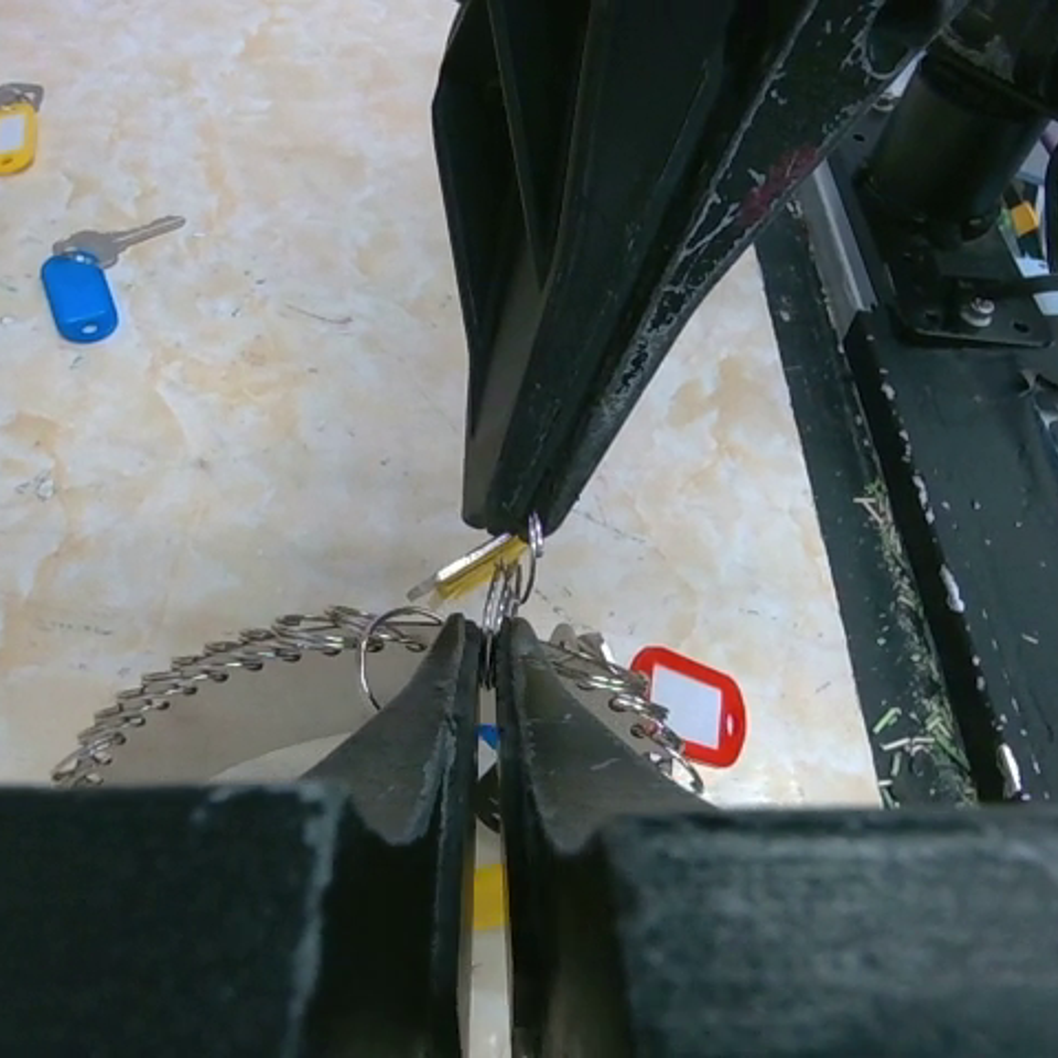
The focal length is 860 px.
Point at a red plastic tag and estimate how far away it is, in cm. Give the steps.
Location: (702, 695)
Endpoints: (666, 648), (737, 759)
Size in the image = √((737 - 666)² + (759 - 648)²) = 132 px
Real size ≈ 3.9 cm
Distance = focal length · real size / size in the image = 860 · 3.9 / 132 = 25.4 cm
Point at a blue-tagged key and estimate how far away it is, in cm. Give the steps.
Location: (73, 281)
Endpoints: (52, 306), (108, 287)
Size in the image = √((108 - 52)² + (306 - 287)²) = 59 px
Real size ≈ 2.1 cm
Distance = focal length · real size / size in the image = 860 · 2.1 / 59 = 30.6 cm
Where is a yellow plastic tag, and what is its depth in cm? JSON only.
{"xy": [12, 133], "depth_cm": 38.1}
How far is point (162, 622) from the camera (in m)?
0.255
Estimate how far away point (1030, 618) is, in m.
0.290
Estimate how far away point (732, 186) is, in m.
0.105
